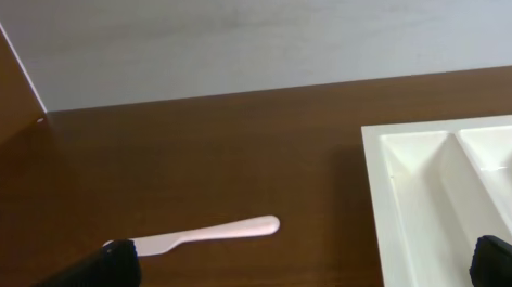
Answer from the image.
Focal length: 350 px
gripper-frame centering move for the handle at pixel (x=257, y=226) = Left 4.8 centimeters, then down 15.4 centimeters
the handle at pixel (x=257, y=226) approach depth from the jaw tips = 18.8 centimeters
